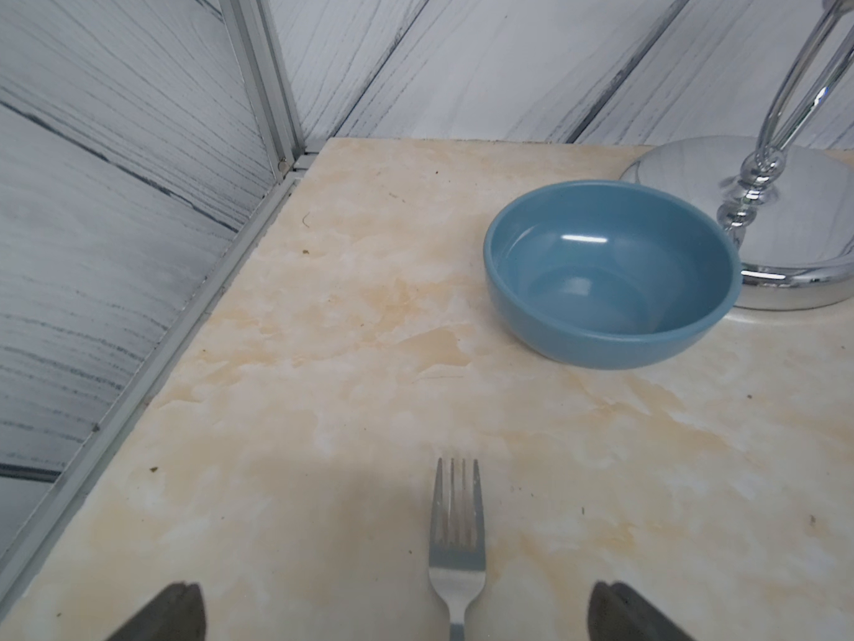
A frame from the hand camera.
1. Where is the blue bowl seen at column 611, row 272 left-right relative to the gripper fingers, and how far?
Right: 13.8 centimetres.
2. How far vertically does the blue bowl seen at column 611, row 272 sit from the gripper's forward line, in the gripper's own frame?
Up: 1.4 centimetres.
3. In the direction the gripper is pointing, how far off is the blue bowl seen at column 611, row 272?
17.2 centimetres.
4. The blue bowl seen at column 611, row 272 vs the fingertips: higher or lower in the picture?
Higher.
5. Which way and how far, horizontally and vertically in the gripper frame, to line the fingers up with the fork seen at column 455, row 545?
Right: 3.3 centimetres, down: 6.0 centimetres.
